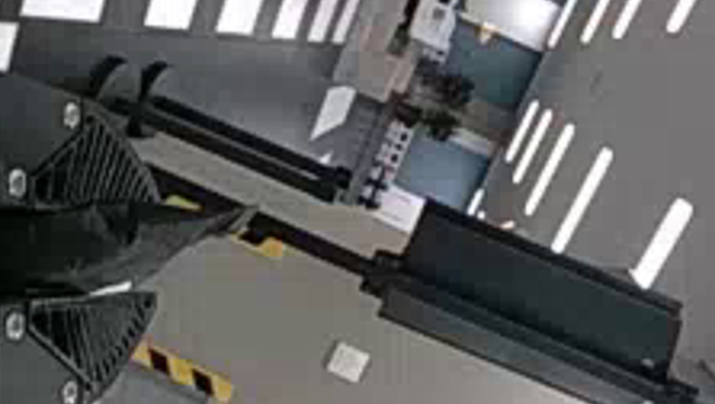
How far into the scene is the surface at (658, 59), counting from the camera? 5.932 metres
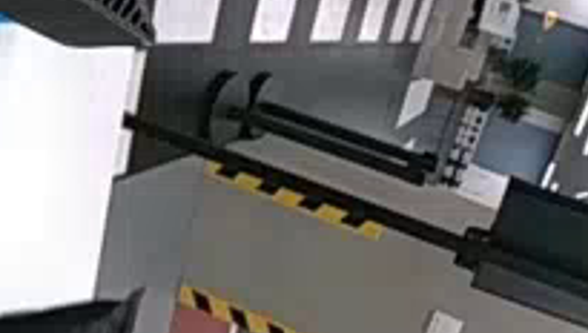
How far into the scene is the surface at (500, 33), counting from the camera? 8.414 metres
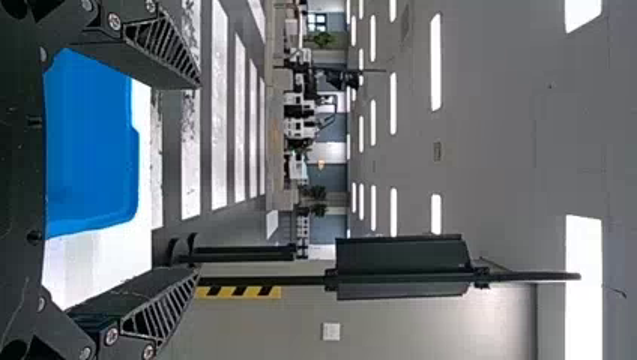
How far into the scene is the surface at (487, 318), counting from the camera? 2.372 metres
